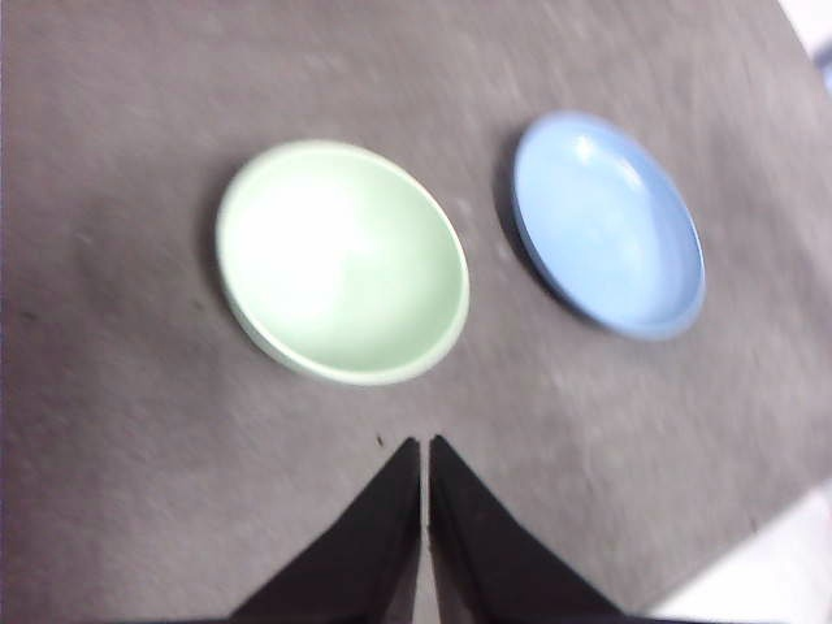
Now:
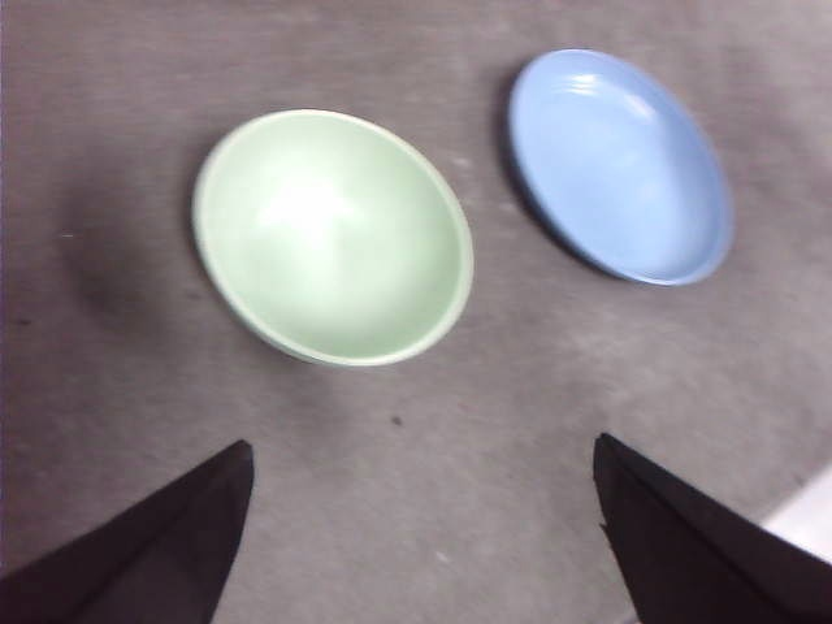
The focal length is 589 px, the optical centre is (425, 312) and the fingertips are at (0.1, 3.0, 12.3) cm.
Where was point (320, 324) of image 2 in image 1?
[321, 340]
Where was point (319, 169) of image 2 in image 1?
[335, 200]
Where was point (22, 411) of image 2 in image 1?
[18, 401]
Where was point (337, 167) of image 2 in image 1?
[354, 200]
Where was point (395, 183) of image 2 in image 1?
[406, 219]
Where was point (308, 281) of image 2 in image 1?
[315, 302]
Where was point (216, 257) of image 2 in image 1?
[232, 268]
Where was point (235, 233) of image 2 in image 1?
[251, 250]
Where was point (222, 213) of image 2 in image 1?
[242, 230]
